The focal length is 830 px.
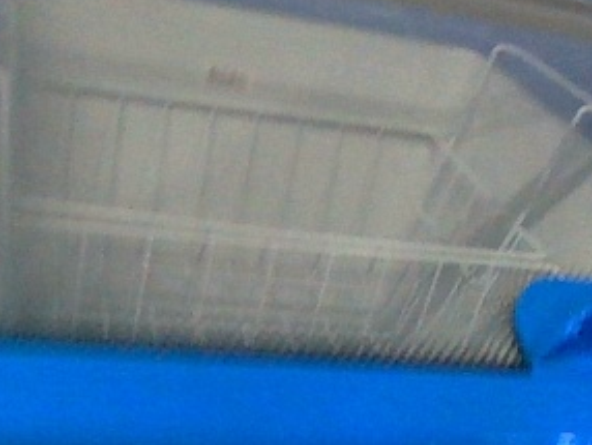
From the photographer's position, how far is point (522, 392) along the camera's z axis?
224mm

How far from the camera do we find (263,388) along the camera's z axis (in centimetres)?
19.8

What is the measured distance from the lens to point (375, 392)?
20.8 centimetres

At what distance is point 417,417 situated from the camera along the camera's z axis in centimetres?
20.7

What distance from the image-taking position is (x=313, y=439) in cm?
19.3

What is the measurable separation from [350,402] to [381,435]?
11mm

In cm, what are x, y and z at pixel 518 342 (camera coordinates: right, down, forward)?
(7.0, 3.8, 26.2)

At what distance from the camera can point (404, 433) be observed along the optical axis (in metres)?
0.202

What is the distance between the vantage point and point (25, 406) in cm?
17.5

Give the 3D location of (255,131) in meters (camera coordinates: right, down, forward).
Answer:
(-0.036, -0.078, 0.729)

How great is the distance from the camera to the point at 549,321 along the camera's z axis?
259 mm

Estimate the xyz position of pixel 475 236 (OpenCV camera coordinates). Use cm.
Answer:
(16.3, 1.4, 77.0)

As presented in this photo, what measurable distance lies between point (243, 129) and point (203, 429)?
1.833 feet

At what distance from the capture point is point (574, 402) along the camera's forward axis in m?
0.227
